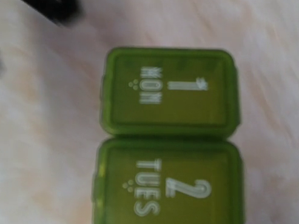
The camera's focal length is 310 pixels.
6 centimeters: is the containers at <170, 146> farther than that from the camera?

Yes

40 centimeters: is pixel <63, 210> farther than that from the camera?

No

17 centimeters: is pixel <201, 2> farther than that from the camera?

Yes

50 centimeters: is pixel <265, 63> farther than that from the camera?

No

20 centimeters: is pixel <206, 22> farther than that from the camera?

Yes

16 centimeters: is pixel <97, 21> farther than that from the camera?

Yes

